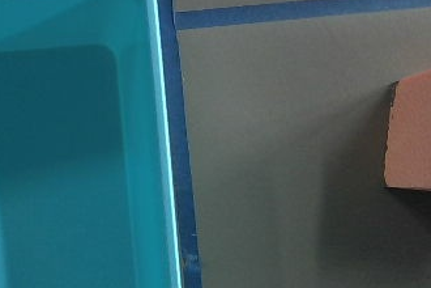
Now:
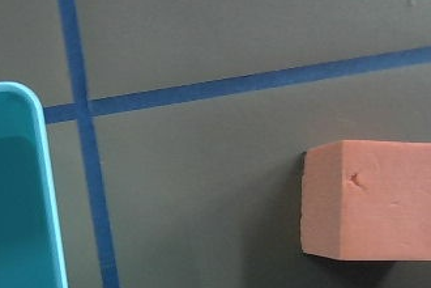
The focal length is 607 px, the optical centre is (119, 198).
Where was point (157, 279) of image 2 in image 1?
[233, 205]
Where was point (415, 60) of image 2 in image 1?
out of view
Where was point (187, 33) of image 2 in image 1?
out of view
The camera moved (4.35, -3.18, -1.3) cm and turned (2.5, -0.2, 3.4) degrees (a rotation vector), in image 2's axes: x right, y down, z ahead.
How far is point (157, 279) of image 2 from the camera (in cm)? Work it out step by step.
Match in image 1: (233, 205)
Lens distortion: small
Without the rotation = (233, 205) rotated by (-2.5, 0.2, -3.4) degrees = (236, 225)
Shift in x = 236 - 157 = 79 px
Pixels from centre = 236 - 119 = 117 px
Depth = (focal length * move right - pixels from centre * move ahead) / shift = (607 * 4.35 - 117 * (-1.3)) / 79 = (2640.45 - (-152.1)) / 79 = 2792.55 / 79 = 35.3 cm
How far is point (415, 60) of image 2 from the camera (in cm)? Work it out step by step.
Match in image 1: out of view, so can't triangulate
Estimated depth ~ 36.0 cm
